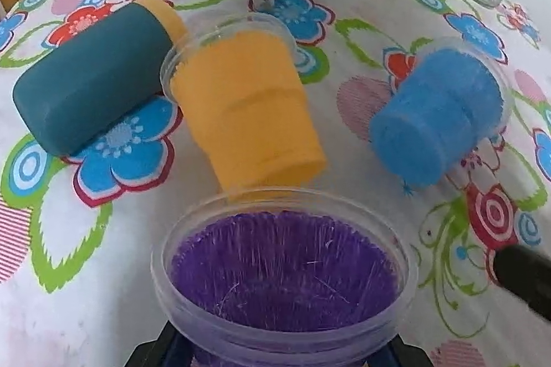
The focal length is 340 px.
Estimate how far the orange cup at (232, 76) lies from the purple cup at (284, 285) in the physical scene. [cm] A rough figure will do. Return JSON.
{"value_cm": 9}
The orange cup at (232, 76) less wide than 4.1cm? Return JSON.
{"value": false}
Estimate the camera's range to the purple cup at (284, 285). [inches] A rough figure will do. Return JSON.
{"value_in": 5}
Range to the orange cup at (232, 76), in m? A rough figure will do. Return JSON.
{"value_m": 0.14}
